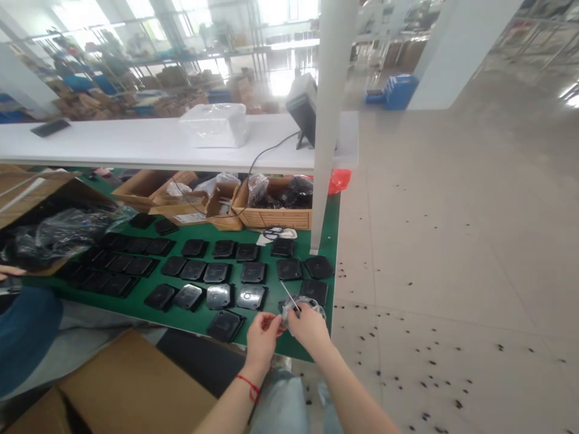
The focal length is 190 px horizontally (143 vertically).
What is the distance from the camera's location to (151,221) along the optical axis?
35.54 inches

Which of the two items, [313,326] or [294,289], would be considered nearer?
[313,326]

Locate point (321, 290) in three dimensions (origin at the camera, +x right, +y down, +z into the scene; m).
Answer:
(0.099, 0.307, 0.604)

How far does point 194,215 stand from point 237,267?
0.360 m

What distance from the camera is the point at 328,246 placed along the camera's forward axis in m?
0.729

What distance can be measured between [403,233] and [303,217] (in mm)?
1275

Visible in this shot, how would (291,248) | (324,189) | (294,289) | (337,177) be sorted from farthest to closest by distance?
(337,177), (291,248), (294,289), (324,189)

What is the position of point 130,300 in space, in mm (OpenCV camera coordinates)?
(-550, 387, 615)

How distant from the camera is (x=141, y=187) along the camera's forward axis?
36.39 inches

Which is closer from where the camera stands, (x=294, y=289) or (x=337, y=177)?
(x=294, y=289)

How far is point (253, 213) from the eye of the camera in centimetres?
70.4

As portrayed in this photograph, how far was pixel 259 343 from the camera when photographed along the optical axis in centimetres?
36.3

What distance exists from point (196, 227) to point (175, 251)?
0.171 meters

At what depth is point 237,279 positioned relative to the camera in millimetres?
678

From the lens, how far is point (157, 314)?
1.927ft

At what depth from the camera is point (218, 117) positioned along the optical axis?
370 millimetres

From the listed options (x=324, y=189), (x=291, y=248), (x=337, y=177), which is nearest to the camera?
(x=324, y=189)

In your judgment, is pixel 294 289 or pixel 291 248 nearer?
pixel 294 289

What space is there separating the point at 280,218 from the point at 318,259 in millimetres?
236

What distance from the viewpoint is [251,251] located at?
0.709 m

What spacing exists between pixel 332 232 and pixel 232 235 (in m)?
0.419

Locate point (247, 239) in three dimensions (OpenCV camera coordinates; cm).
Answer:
(-17.1, 12.1, 76.9)

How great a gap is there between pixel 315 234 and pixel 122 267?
0.753 meters
